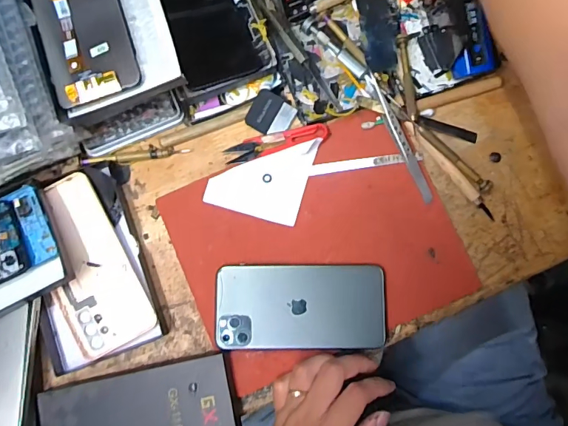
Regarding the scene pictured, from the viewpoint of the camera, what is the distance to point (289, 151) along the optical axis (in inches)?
15.90

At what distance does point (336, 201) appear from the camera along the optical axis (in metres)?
0.399

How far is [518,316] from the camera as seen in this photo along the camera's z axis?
1.563 ft

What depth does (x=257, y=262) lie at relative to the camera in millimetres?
397

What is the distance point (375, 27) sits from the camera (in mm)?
406

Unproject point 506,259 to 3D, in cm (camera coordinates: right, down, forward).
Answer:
(21.0, 4.4, 38.6)

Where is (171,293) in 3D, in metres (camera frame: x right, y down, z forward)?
(-0.105, 0.075, 0.402)

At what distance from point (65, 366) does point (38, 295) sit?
68mm

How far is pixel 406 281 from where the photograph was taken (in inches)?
15.21

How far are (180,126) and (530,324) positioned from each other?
45.4cm

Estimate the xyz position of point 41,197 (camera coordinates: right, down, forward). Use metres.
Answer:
(-0.219, -0.014, 0.398)

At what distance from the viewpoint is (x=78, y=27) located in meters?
0.359

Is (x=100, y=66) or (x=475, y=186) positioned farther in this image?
(x=475, y=186)

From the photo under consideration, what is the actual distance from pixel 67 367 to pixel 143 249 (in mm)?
121

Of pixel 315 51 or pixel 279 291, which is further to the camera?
pixel 315 51

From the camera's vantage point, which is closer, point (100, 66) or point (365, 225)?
point (100, 66)

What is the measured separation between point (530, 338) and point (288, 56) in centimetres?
41.9

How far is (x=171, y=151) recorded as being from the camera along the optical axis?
420 mm

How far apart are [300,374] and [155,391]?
12.9 centimetres

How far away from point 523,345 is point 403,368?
14.2cm

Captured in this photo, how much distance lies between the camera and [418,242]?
1.280 ft
